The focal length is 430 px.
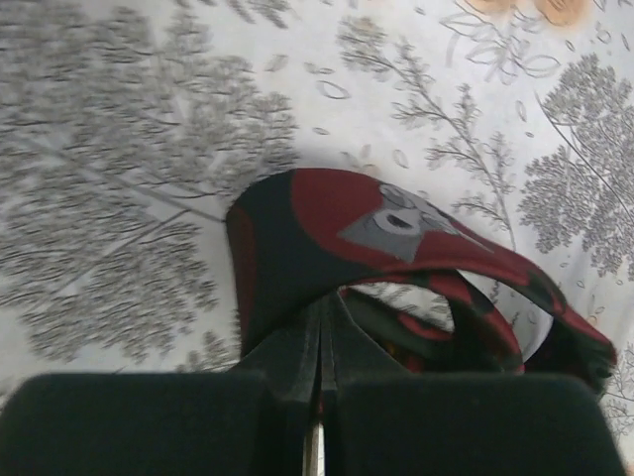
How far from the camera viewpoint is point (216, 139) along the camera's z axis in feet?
0.435

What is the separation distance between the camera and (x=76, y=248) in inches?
4.88

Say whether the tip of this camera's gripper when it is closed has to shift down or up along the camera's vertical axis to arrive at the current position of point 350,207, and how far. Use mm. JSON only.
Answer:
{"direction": "up", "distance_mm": 30}

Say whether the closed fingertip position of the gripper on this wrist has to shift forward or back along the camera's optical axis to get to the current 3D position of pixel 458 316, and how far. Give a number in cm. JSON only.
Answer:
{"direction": "forward", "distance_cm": 2.6}

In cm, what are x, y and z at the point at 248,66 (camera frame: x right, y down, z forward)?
(-2.1, -5.3, 13.2)

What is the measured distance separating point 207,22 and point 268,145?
39mm

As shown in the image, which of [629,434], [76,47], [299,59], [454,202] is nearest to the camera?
[76,47]

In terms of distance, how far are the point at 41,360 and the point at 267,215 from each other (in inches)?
3.12

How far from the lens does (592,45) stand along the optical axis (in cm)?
18.4

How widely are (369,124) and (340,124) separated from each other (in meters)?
0.011

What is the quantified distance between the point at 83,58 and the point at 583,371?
0.249 metres

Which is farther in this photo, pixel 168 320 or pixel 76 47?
pixel 168 320

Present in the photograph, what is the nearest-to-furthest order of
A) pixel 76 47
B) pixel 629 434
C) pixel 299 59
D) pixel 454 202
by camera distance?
1. pixel 76 47
2. pixel 299 59
3. pixel 454 202
4. pixel 629 434

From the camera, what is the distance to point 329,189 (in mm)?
141

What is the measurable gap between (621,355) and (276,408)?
10.89 inches

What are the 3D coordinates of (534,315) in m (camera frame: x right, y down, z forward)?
(0.107, 0.038, 0.205)

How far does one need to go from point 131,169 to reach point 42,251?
0.110 feet

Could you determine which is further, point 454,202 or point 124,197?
point 454,202

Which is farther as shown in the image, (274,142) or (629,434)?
(629,434)

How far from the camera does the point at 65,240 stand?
123mm

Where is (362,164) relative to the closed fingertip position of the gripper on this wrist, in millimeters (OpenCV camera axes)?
(14, -47, 4)

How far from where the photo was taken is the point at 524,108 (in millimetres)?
177

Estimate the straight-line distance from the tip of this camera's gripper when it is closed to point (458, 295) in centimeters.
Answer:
5.0

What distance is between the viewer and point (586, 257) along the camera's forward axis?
0.696ft

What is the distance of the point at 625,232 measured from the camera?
0.723ft

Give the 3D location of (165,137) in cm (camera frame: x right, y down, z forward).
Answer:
(-4.4, -3.0, 12.7)

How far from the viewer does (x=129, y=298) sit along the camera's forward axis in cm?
13.2
